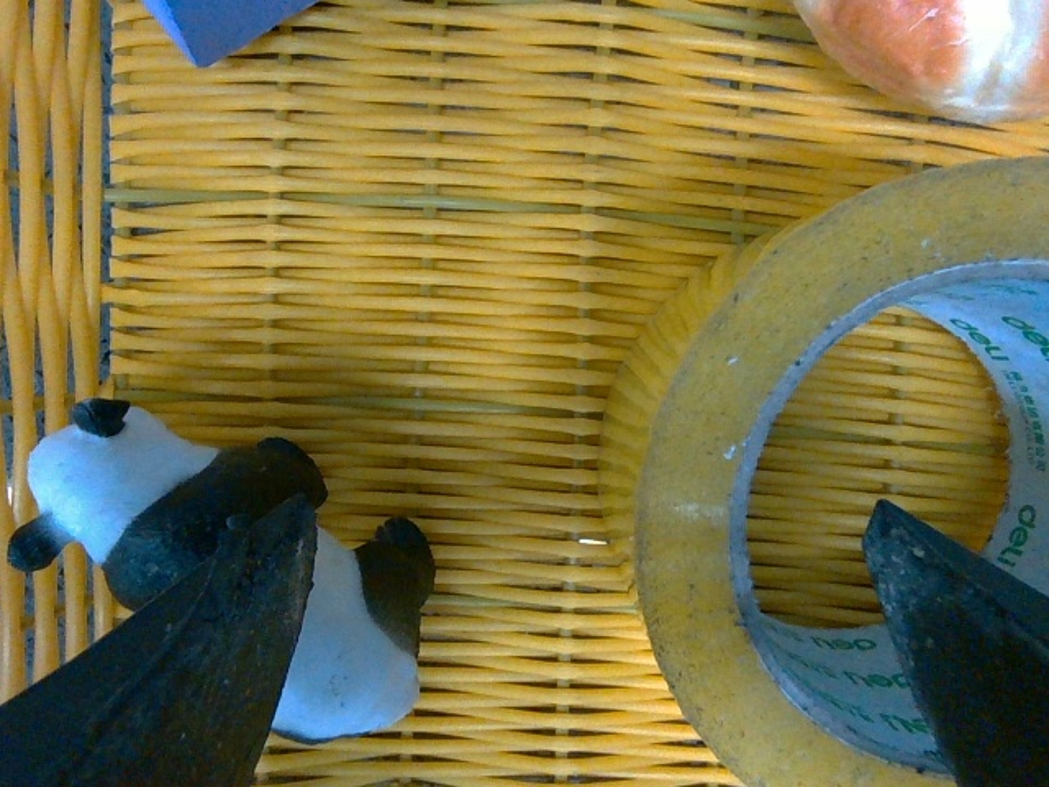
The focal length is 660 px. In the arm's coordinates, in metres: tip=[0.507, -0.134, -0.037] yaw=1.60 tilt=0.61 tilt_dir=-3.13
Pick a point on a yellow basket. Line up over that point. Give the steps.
Yellow basket: at (405, 225)
Where the gripper would land: (563, 502)
Error right in the picture ~ -0.036 m
Error up in the picture ~ 0.059 m
Picture right, in the arm's axes = (cos(yaw), sin(yaw)) = (cos(1.60), sin(1.60)) = (-0.029, 1.000)
Picture up, in the arm's axes = (-sin(yaw), cos(yaw)) = (-1.000, -0.029)
Move = error right * picture right + error up * picture up = -0.036 * (-0.029, 1.000) + 0.059 * (-1.000, -0.029) = (-0.058, -0.038) m
Target = tip + move = (0.507, -0.134) + (-0.058, -0.038) = (0.449, -0.172) m
Distance to move = sqrt((-0.058)**2 + (-0.038)**2) = 0.069 m
Already lined up (within 0.02 m)? 0.069 >= 0.02, so no
